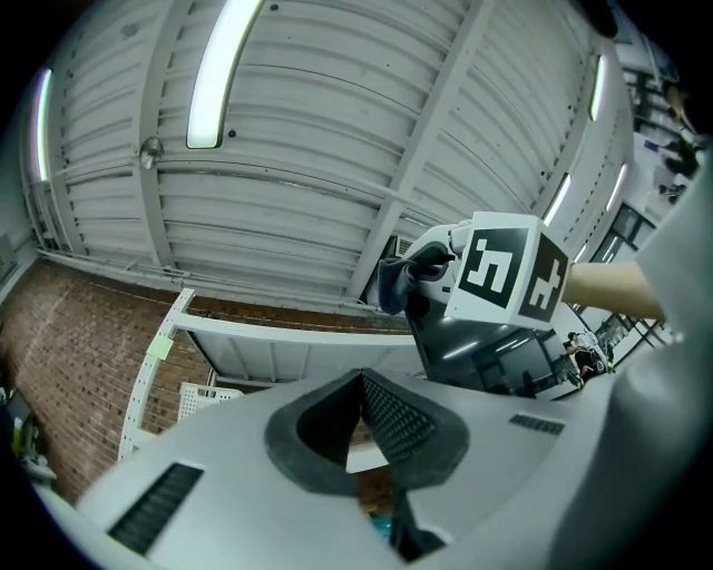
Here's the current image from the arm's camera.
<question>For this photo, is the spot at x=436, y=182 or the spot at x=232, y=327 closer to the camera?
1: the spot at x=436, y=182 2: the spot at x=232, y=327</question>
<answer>2: the spot at x=232, y=327</answer>
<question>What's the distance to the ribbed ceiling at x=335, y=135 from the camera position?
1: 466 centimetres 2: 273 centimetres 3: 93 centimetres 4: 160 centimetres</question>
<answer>3: 93 centimetres</answer>
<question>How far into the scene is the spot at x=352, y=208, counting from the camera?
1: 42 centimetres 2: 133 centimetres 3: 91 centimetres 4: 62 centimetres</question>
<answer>2: 133 centimetres</answer>
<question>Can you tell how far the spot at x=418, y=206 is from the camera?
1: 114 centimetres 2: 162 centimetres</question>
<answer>1: 114 centimetres</answer>
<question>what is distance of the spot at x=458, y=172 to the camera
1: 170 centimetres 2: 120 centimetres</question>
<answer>2: 120 centimetres</answer>
